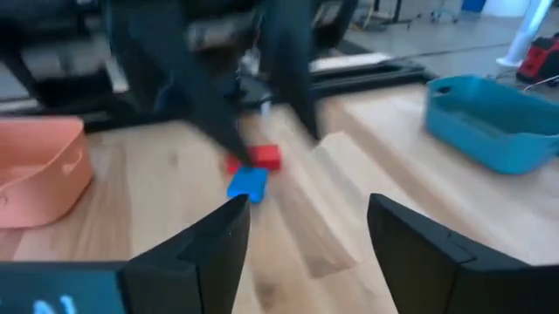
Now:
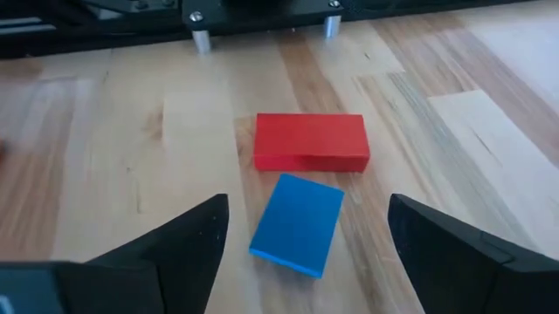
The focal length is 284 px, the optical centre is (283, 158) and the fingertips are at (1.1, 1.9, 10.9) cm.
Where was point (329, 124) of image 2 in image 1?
[263, 149]
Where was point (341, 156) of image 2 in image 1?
[268, 160]
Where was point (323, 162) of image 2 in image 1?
[259, 164]
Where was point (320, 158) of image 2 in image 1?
[258, 162]
